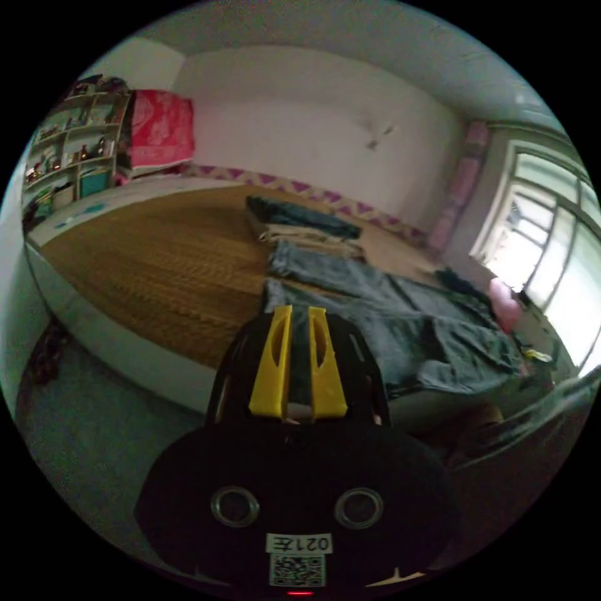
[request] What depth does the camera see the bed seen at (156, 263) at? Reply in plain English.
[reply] Roughly 24.8 centimetres from the viewpoint.
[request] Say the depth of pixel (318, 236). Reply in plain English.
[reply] The depth is 52.7 centimetres.
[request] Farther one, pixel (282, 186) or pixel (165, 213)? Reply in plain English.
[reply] Pixel (282, 186) sits farther back.
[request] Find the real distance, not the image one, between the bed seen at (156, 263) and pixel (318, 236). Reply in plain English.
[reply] Straight line: 44.1 centimetres.
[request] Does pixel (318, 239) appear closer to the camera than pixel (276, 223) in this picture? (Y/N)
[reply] N.
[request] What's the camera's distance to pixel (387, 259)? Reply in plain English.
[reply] Around 74.9 centimetres.
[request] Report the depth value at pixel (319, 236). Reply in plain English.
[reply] It's 52.7 centimetres away.
